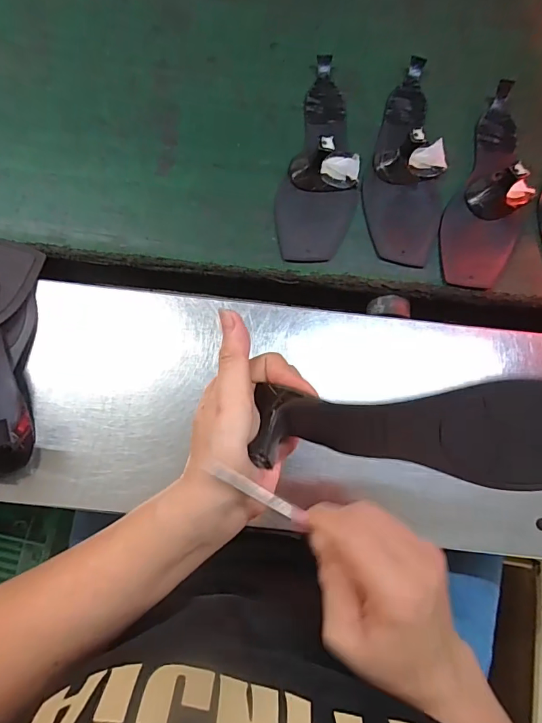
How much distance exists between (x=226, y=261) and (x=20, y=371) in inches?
8.31

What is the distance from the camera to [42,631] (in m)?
0.25

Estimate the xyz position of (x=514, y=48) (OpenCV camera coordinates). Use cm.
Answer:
(28.1, -36.2, 49.7)

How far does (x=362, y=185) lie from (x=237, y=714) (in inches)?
17.27

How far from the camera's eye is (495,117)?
468 mm

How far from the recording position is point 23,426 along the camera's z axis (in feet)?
1.19

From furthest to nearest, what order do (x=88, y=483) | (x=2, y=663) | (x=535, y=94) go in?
(x=535, y=94) → (x=88, y=483) → (x=2, y=663)

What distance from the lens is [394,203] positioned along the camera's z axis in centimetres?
44.6

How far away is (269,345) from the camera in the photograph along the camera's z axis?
0.39 metres

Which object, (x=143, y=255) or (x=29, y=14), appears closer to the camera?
(x=143, y=255)

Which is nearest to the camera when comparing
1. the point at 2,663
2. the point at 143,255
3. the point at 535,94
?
the point at 2,663

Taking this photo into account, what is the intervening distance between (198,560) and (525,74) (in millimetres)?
594

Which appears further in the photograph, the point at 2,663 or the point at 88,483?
the point at 88,483

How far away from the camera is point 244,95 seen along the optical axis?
471mm

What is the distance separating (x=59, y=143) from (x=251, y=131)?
20.2 centimetres

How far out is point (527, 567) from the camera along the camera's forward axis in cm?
87.2

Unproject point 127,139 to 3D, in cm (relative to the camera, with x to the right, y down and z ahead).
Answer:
(-15.2, -23.5, 45.7)

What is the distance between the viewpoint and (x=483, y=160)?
1.500ft

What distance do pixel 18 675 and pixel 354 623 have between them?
0.617ft

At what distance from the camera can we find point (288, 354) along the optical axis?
38.4cm

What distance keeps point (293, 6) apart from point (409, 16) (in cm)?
14.1

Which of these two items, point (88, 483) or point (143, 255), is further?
point (143, 255)

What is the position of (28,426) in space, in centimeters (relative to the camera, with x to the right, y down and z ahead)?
(-20.5, 5.5, 36.6)
